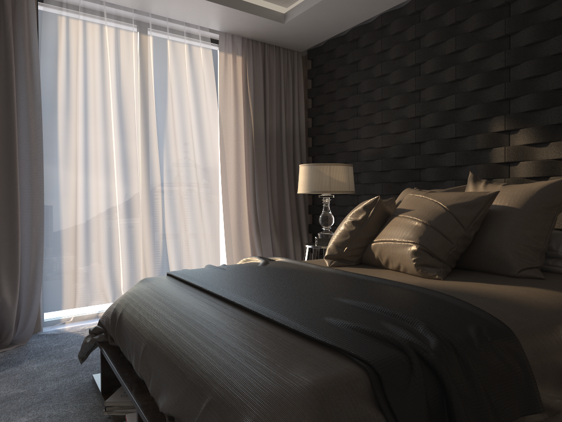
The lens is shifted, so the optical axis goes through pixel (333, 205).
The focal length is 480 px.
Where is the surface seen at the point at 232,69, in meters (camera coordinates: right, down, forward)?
(-0.95, -1.29, 4.56)

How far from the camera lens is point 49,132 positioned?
3514 mm

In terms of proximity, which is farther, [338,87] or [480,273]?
[338,87]

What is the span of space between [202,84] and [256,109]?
591 mm

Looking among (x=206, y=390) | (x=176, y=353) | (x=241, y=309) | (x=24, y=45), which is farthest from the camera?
(x=24, y=45)

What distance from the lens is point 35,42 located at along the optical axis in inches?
135

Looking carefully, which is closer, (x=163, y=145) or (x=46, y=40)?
(x=46, y=40)

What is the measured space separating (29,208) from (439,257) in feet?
9.31

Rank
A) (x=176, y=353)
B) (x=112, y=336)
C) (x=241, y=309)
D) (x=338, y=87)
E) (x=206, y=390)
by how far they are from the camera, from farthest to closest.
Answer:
1. (x=338, y=87)
2. (x=112, y=336)
3. (x=241, y=309)
4. (x=176, y=353)
5. (x=206, y=390)

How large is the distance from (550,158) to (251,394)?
2.30 m

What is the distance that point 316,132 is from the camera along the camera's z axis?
16.1 feet

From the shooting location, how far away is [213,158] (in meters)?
4.42

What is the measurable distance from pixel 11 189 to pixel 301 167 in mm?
1991

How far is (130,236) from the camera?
392 cm

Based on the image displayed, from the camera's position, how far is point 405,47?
12.4ft

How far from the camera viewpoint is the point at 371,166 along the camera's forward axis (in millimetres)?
4203

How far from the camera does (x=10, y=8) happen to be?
3.29m

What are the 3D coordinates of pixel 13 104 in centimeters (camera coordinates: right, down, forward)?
(-216, -69, 326)

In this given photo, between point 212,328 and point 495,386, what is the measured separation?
2.90 feet

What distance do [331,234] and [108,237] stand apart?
5.75 ft

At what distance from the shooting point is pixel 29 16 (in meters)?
3.41

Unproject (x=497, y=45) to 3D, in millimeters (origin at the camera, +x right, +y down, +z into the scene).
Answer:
(1048, -1026, 3094)
